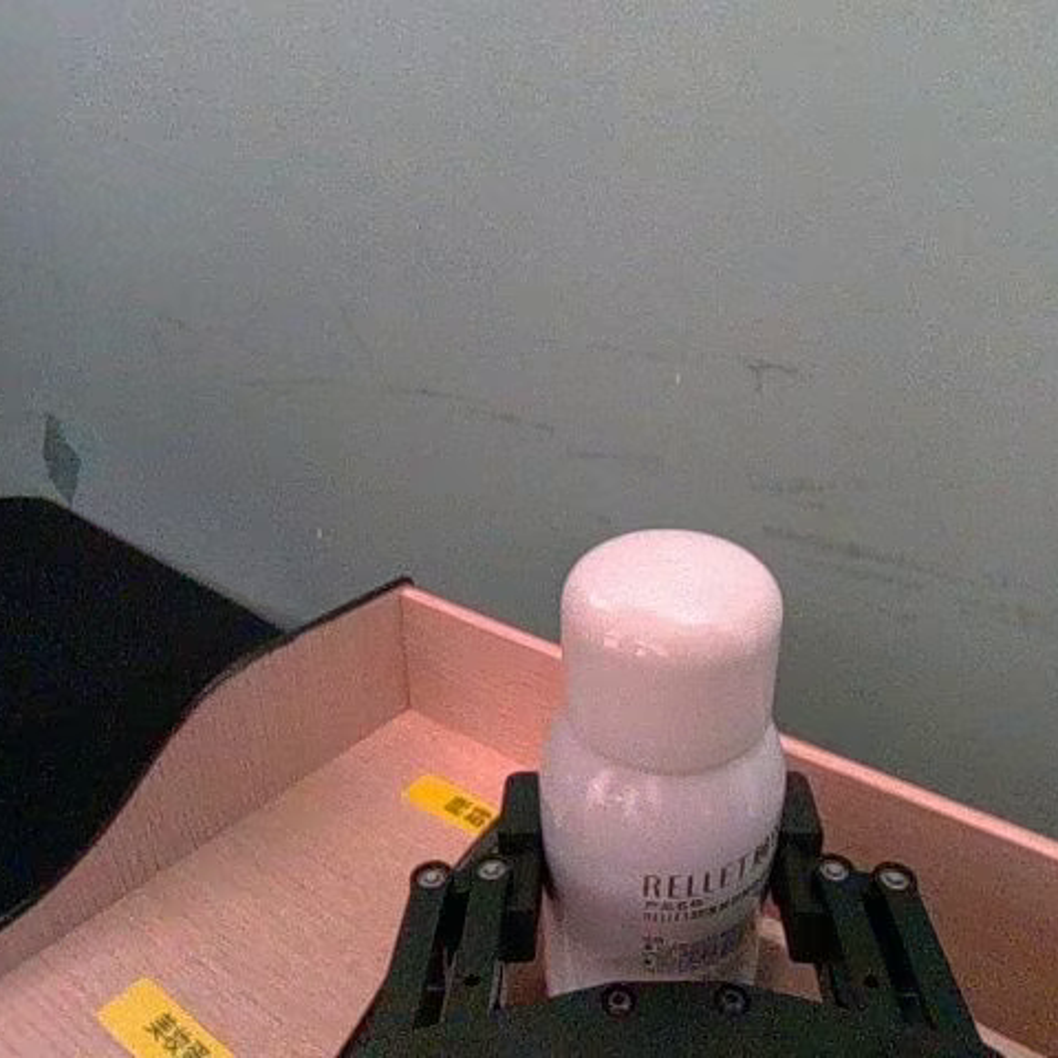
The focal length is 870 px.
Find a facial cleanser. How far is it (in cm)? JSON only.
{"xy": [666, 664], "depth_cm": 11.8}
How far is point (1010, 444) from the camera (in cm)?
26.1
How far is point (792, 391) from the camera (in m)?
0.297
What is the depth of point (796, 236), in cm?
27.8
